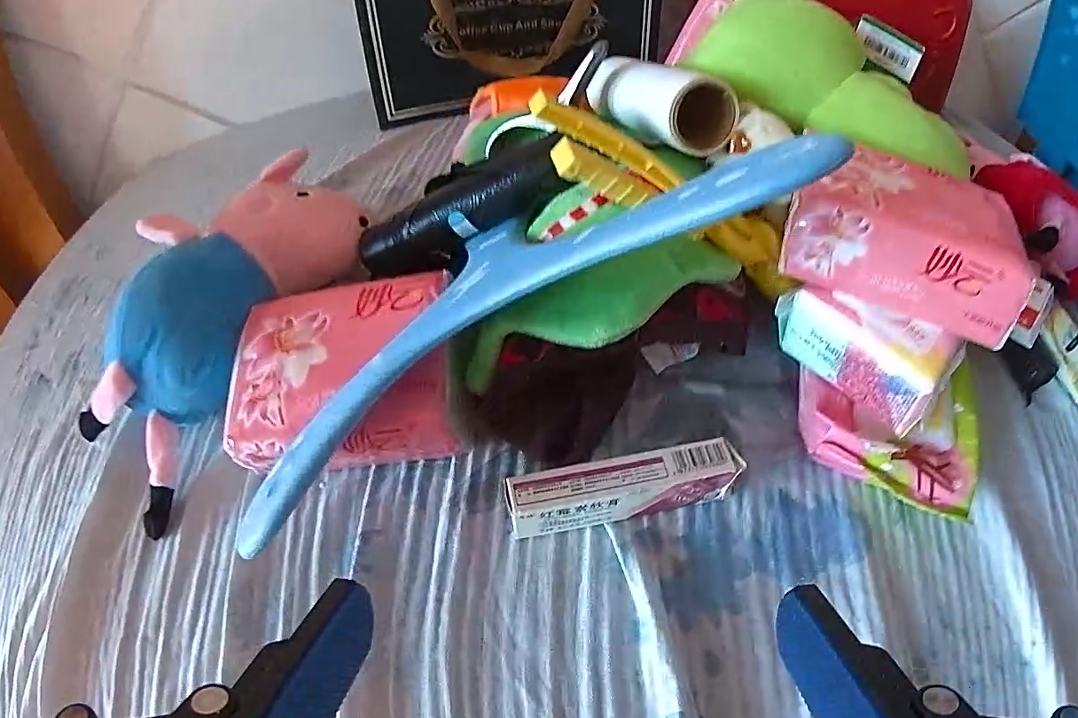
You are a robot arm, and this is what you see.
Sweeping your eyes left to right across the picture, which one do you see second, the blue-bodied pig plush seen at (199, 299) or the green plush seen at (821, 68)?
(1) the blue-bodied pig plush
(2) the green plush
2
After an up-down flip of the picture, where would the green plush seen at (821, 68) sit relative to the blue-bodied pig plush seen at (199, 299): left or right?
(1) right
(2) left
1
